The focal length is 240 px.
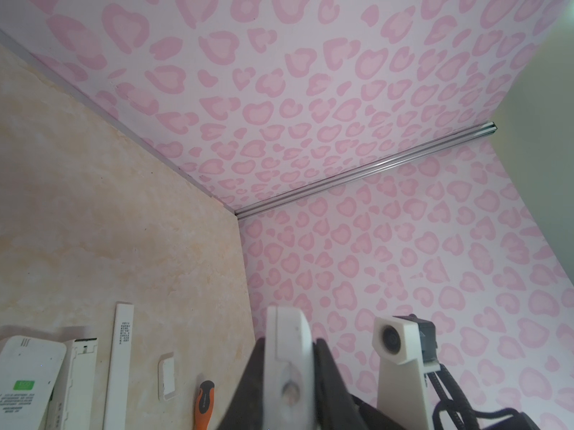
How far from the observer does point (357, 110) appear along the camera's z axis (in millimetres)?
629

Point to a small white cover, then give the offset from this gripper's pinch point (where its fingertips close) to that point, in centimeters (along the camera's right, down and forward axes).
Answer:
[166, 375], offset (-19.8, 19.7, 30.6)

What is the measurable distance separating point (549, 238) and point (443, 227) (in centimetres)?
27.9

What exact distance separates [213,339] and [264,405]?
1.851 feet

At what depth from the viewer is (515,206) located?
2.458 feet

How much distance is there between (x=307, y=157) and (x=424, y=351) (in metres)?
0.625

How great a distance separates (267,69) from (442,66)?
0.430 meters

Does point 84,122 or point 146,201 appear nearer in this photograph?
point 84,122

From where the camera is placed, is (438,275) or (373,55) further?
(438,275)

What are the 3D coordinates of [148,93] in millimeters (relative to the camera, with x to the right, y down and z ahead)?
(-258, -212, 452)

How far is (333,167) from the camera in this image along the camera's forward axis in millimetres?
846

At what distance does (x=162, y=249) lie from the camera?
478 millimetres

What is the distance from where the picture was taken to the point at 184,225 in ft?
1.874

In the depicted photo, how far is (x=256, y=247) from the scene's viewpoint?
0.933 metres

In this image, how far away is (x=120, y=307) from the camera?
351mm

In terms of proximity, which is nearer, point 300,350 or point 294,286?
point 300,350

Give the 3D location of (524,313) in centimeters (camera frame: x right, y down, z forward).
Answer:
(67.9, 26.3, 67.8)

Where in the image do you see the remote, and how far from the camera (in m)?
(287, 335), 0.079 m

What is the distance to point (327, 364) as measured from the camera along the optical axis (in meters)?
0.075
